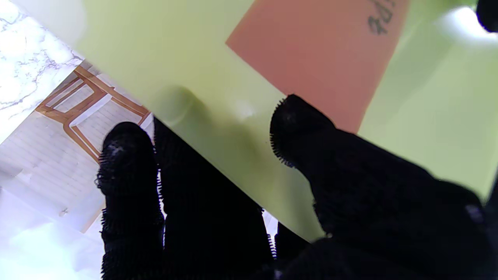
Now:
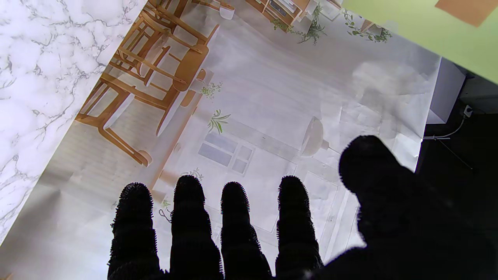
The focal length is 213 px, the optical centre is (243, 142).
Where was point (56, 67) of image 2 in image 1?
[20, 50]
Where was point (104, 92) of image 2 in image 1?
[78, 88]
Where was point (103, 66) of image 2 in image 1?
[79, 59]
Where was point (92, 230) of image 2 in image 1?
[31, 238]
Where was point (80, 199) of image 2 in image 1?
[24, 201]
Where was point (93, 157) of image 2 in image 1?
[51, 155]
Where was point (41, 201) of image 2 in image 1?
out of view
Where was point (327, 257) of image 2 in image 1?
out of view
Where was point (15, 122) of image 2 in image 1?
out of view
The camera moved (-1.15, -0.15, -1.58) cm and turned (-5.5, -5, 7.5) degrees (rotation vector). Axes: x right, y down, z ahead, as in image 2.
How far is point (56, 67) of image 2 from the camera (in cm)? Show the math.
Match in image 1: (20, 50)
Lens distortion: too large to triangulate
Depth by eye ≈ 27.3 cm
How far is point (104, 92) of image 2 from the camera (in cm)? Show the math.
Match in image 1: (78, 88)
Lens distortion: small
Without the rotation = (78, 88) rotated by (5.5, 5, -7.5) degrees = (96, 90)
Parallax in x = 96 - 104 = -8 px, too small to triangulate
Depth by eye ≈ 57.0 cm
